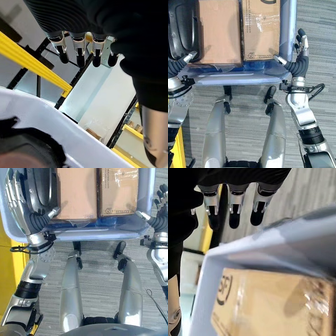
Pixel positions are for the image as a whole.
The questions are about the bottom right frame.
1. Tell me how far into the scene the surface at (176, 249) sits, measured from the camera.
It's 61 millimetres away.
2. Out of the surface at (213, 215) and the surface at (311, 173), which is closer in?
Pretty sure it's the surface at (213, 215).
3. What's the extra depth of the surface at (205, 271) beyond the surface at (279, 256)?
by 142 millimetres
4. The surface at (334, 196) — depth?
About 570 millimetres.
